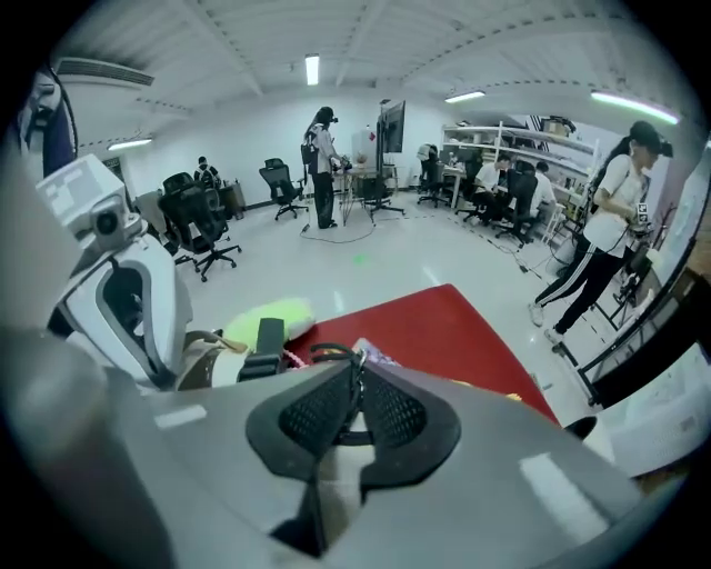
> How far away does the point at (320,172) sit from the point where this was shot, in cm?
Somewhere near 187.8 cm.
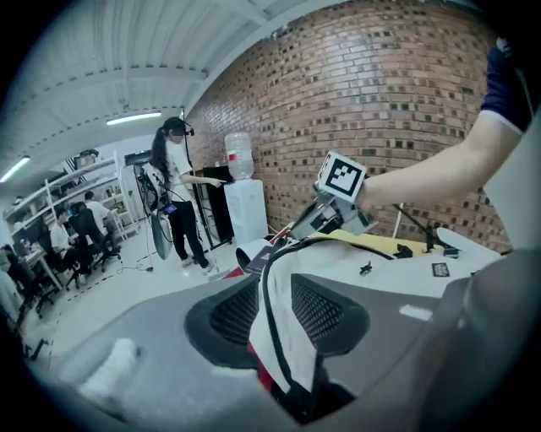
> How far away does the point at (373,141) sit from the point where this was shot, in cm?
Somewhere near 62.7 cm.
